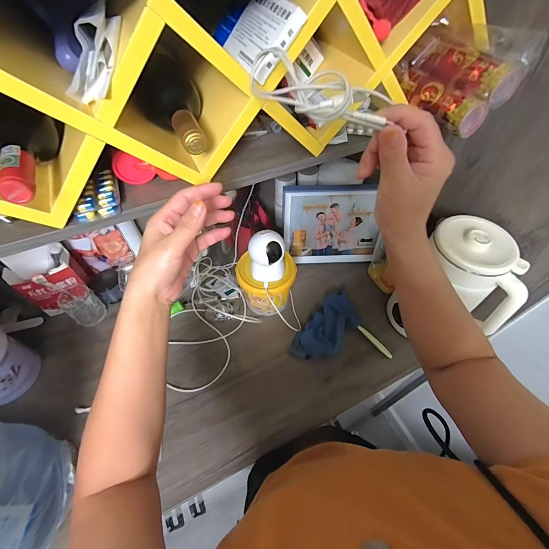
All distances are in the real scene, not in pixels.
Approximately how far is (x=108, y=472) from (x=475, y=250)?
0.589m

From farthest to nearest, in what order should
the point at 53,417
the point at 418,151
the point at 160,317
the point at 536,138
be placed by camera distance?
the point at 53,417, the point at 536,138, the point at 160,317, the point at 418,151

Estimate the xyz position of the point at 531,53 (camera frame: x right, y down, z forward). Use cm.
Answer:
(32.8, -28.2, 36.6)

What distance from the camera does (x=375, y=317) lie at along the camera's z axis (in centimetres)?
71.5

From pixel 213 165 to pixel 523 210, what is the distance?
0.514 meters

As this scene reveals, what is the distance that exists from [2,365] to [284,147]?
671mm

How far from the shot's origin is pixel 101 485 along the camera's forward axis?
278 millimetres

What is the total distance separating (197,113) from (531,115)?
494 millimetres

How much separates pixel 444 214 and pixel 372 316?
0.283m

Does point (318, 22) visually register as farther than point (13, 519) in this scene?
No

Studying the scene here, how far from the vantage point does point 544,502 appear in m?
0.188

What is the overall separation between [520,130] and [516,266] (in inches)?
8.34

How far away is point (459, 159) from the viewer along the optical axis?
1.813ft

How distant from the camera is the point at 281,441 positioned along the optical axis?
0.561 meters

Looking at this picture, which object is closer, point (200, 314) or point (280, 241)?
point (280, 241)

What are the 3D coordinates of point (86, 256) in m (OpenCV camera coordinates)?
(-0.466, -0.045, 0.711)

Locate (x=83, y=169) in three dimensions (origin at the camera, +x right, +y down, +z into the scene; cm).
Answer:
(-21.7, -12.0, 32.6)

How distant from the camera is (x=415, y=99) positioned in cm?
44.6

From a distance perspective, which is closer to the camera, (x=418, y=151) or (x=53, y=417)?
(x=418, y=151)

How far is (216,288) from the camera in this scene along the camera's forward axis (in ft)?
2.511

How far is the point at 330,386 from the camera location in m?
0.607

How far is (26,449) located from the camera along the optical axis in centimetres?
45.2

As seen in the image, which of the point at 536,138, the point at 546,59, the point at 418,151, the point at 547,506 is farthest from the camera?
the point at 536,138
